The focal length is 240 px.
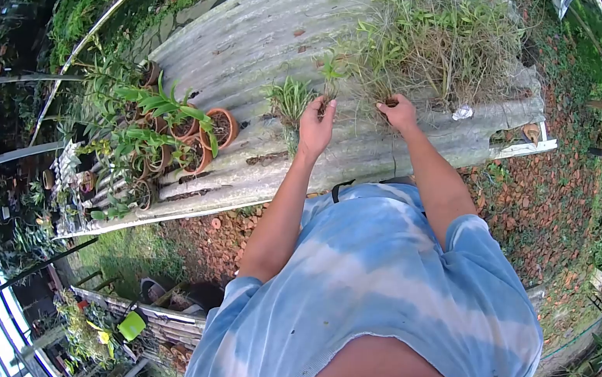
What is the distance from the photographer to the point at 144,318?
131.8 cm

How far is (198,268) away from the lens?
5.922 ft

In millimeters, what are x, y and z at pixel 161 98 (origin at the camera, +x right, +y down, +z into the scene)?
(-439, -280, 619)

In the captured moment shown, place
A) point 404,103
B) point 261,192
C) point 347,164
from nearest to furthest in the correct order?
point 404,103 < point 347,164 < point 261,192

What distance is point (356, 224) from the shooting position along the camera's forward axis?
1.208 ft

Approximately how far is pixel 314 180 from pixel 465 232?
23.73 inches

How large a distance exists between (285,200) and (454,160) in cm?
60.7

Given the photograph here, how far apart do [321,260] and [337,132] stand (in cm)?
58.1

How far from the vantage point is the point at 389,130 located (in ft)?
2.235

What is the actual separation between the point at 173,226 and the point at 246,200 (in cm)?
124.3

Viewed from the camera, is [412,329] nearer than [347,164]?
Yes

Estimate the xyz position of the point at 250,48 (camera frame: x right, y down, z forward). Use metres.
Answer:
(-0.204, -0.543, 0.804)

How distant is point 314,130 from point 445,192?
0.277 metres

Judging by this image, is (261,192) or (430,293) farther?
(261,192)

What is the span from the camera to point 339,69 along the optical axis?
70.1 cm

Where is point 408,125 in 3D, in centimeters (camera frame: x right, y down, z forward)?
(25.4, -15.1, 51.2)

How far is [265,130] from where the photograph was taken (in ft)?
2.772

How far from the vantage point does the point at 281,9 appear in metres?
0.732

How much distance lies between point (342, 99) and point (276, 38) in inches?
14.02

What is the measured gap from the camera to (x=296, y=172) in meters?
0.470

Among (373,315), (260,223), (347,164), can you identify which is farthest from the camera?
(347,164)

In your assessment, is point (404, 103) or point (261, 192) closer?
point (404, 103)

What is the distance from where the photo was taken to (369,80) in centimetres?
64.1
